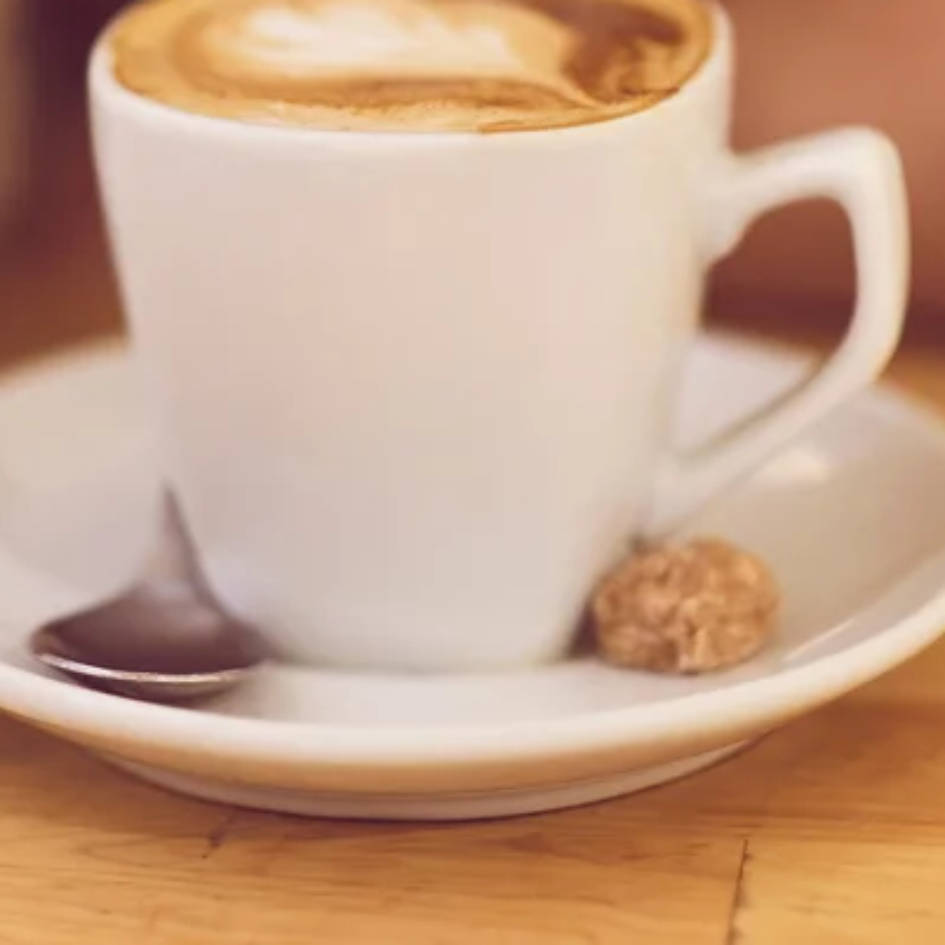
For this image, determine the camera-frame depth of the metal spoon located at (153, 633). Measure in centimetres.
Approximately 38.9 centimetres.
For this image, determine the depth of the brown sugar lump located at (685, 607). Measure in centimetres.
Approximately 38.0 centimetres.
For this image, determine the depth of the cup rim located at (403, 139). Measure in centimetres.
Approximately 36.4 centimetres.
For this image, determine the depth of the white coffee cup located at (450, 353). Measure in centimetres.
Approximately 37.2 centimetres.
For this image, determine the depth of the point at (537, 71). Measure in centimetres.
Approximately 39.7 centimetres.
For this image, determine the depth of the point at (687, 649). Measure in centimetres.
Approximately 37.9 centimetres.
